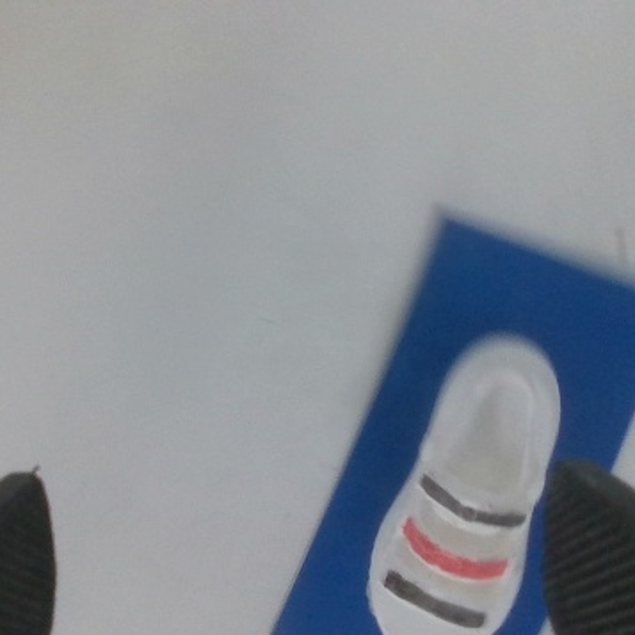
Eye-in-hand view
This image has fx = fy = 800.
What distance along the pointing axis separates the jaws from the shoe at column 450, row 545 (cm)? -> It's 17.3 cm.
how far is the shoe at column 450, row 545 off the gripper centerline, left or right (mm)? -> Best guess: 70 mm to the right.
